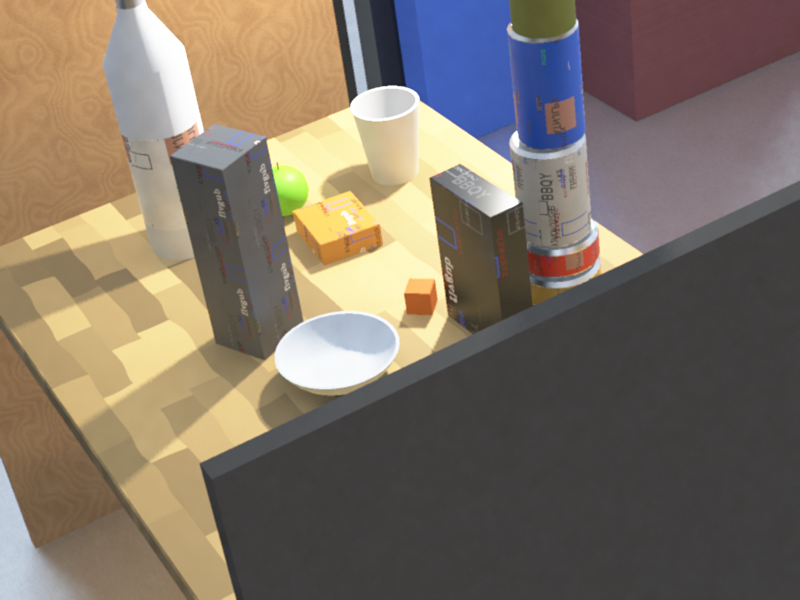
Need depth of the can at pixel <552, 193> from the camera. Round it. From the viewpoint of this photo, the can at pixel <552, 193> is 1.5m away.
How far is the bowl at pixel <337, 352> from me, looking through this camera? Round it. From where the picture was taken, the bowl at pixel <337, 352> is about 1.6m away.
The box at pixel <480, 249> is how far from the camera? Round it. Along the camera's viewing axis, the box at pixel <480, 249> is 1.5m out.
